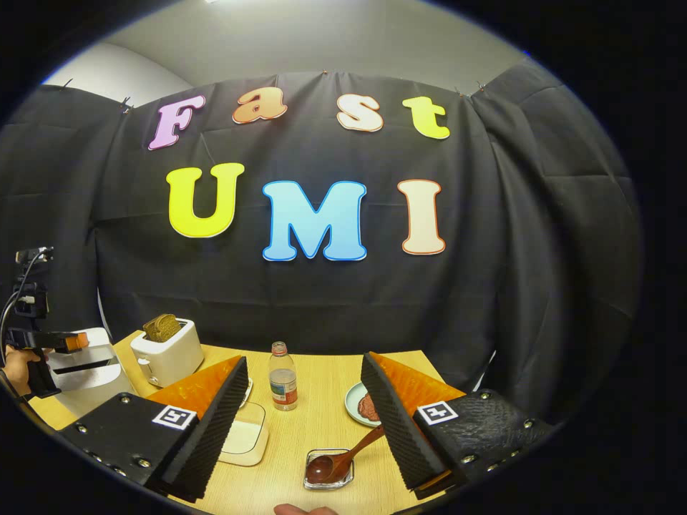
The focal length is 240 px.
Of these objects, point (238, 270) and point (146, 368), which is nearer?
point (146, 368)

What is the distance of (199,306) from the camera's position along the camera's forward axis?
730 mm

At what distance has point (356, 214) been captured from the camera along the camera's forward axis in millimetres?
789

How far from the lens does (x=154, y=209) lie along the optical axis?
0.655 meters

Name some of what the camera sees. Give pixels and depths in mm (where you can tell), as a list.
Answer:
- clear flat container (242, 437)
- small clear dish (325, 486)
- bottle (283, 378): 411 mm
- wooden table (308, 429): 370 mm
- toaster (167, 354): 389 mm

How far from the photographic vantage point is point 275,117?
0.732 m

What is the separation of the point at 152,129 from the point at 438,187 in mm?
1255

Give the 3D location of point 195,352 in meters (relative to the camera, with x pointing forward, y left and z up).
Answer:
(0.526, 0.430, -0.328)

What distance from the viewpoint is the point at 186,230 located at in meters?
0.697

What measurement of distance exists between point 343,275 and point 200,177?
0.680 m

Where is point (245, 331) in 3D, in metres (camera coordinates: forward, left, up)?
(0.762, 0.356, -0.318)

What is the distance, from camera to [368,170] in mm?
791

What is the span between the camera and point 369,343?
2.663 ft

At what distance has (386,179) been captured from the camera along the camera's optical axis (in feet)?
2.620

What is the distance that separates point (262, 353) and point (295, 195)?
63.5cm

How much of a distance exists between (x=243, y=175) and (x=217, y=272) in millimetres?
419
